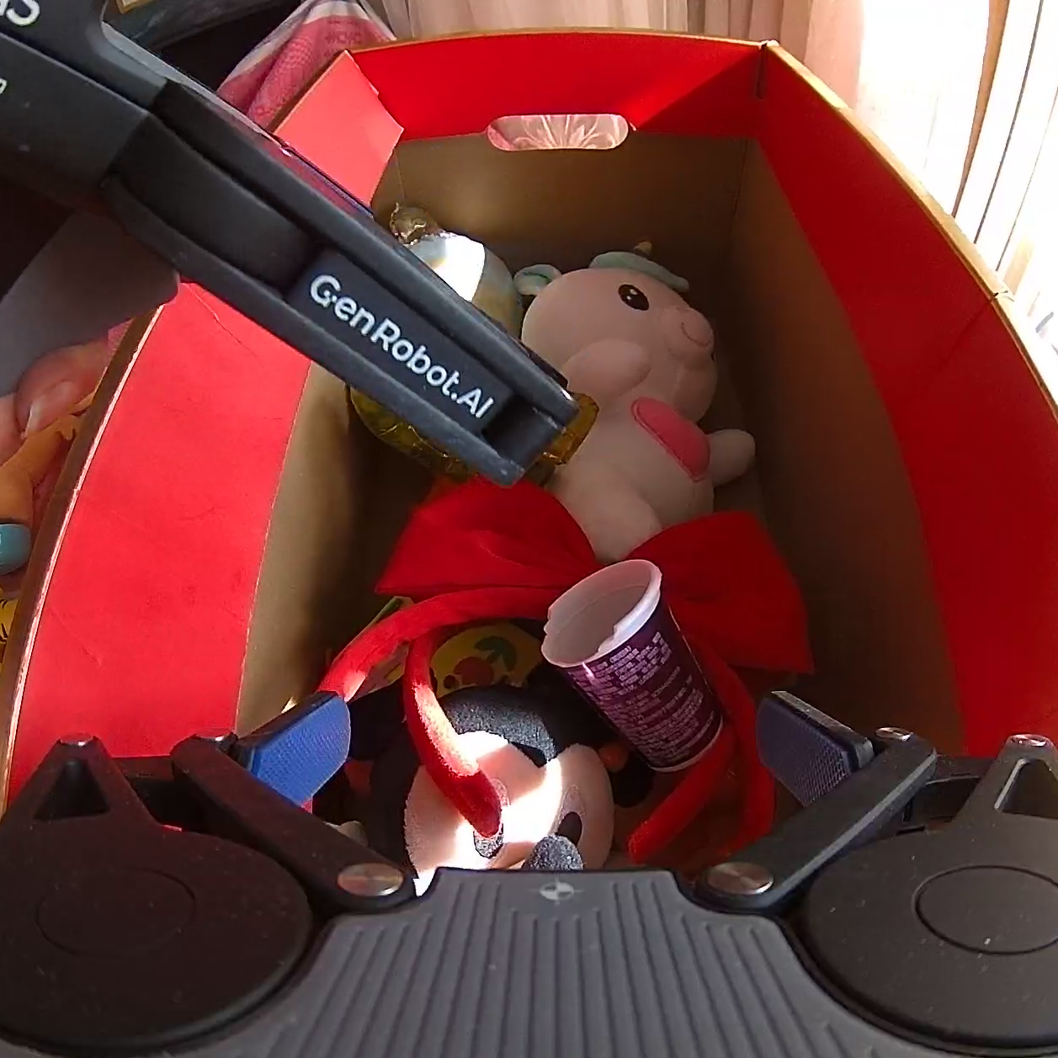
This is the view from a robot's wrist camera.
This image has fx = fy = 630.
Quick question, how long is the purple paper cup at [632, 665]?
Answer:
Looks like 7.5 cm.
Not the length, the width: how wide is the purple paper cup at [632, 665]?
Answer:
Maybe 3.8 cm.
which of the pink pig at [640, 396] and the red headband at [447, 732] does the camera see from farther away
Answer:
The pink pig is further away.
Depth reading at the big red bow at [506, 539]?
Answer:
I'd estimate 25.2 cm.
